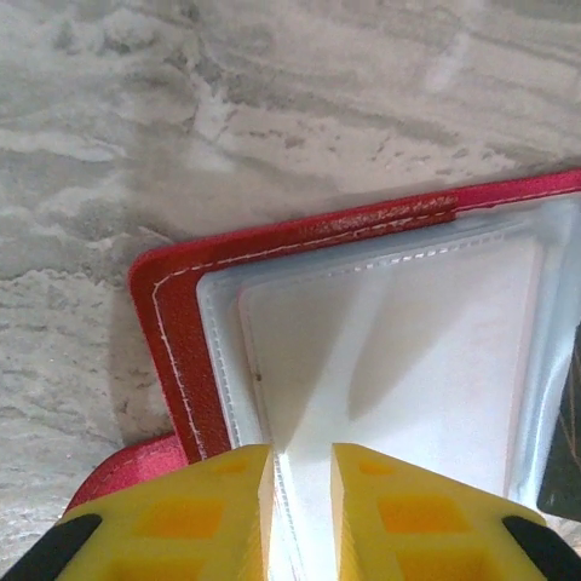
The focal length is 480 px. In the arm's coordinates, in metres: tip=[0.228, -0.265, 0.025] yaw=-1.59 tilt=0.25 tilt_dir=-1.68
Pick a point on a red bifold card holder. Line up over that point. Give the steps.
Red bifold card holder: pixel (403, 327)
Going straight down, the gripper lands at: (291, 438)
Offset right in the picture ≈ 0.023 m
Offset up in the picture ≈ 0.024 m
Picture right, in the arm's axes = (cos(yaw), sin(yaw)) = (cos(-1.59), sin(-1.59)) = (-0.019, -1.000)
Picture up, in the arm's axes = (-sin(yaw), cos(yaw)) = (1.000, -0.019)
Move = offset right · picture right + offset up · picture up = 0.023 · (-0.019, -1.000) + 0.024 · (1.000, -0.019) = (0.024, -0.023) m
Goal = tip + move = (0.228, -0.265) + (0.024, -0.023) = (0.252, -0.288) m
Length of the move = √(0.024² + (-0.023)²) = 0.033 m
Already lined up (within 0.02 m)? 0.033 ≥ 0.02, so no
